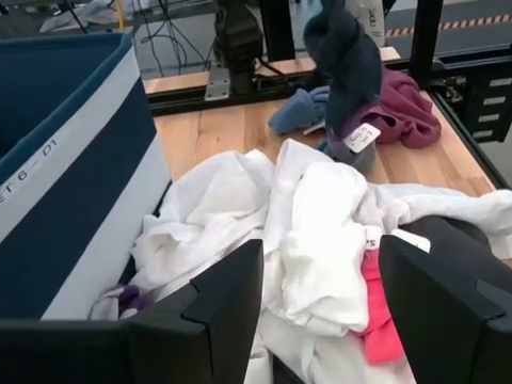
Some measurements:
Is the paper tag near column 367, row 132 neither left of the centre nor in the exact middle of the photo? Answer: yes
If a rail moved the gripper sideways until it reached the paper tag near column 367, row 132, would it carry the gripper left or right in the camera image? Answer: right
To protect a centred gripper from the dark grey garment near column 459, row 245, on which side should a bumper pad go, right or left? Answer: right
